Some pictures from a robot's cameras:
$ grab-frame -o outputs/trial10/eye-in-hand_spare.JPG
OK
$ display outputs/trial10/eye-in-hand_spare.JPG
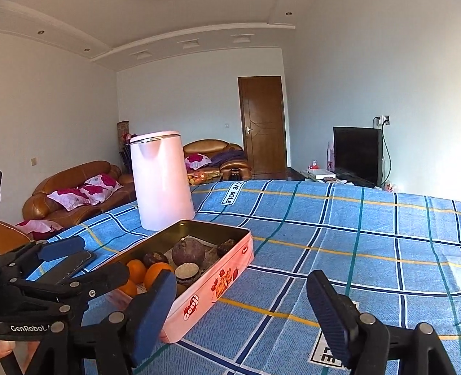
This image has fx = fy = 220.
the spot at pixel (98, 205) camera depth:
84.0 inches
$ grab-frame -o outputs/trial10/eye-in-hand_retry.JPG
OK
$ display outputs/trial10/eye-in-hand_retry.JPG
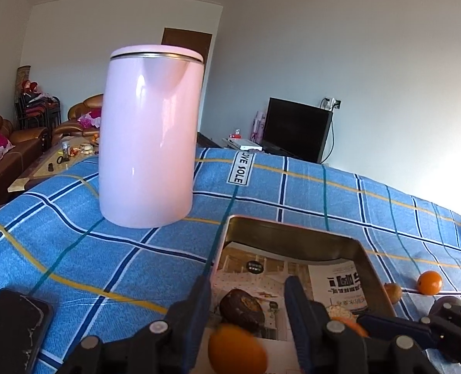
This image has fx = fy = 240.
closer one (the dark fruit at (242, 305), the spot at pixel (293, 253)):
the dark fruit at (242, 305)
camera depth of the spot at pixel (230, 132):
130.8 inches
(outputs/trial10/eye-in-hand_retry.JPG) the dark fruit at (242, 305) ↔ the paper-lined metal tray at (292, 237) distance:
4.5 inches
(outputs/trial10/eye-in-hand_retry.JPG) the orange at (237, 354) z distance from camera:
4.3 inches
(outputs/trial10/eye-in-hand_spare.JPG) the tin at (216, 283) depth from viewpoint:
9.7 inches
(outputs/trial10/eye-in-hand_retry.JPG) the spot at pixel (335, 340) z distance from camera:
2.4 inches
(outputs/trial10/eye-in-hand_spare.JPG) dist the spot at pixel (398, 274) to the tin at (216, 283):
10.1 inches
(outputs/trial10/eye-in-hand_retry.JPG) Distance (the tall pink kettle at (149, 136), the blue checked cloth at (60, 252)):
6.3 inches
